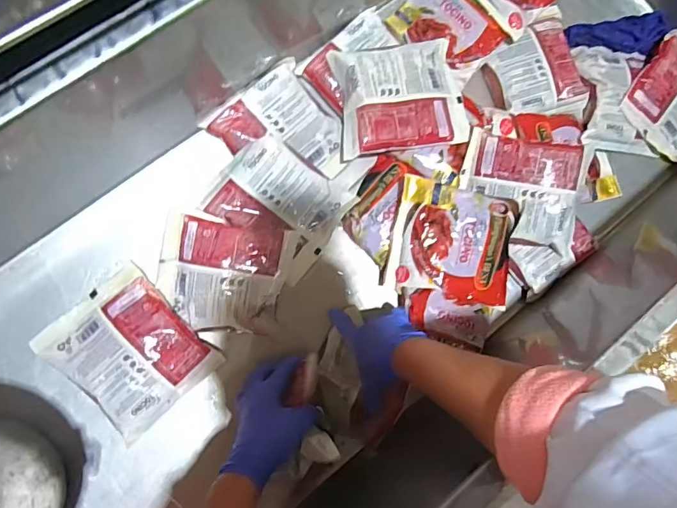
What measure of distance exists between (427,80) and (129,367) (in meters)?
0.513

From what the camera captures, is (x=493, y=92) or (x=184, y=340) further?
(x=493, y=92)

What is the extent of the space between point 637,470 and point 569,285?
16.66 inches

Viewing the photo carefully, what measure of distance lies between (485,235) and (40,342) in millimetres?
556

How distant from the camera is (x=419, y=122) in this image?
588mm

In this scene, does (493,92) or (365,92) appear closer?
(365,92)

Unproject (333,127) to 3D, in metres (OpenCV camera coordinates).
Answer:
(-0.006, -0.170, 0.614)

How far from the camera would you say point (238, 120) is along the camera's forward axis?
0.582m

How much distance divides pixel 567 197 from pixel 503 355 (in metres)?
0.230

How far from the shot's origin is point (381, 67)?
58.3 centimetres

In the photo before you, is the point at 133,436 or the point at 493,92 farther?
the point at 493,92

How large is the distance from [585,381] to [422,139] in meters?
0.377

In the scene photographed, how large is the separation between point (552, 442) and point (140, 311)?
1.547 feet

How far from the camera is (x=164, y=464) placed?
1.891 feet

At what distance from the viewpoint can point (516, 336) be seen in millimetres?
633

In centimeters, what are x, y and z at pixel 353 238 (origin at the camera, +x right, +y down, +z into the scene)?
(2.1, -2.1, 62.1)

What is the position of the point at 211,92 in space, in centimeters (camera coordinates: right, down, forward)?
(-15.6, -19.9, 57.5)

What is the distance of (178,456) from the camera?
0.578 meters

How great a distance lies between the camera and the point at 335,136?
618 millimetres

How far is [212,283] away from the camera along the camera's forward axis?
1.872 feet

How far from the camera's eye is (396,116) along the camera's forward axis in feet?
1.914
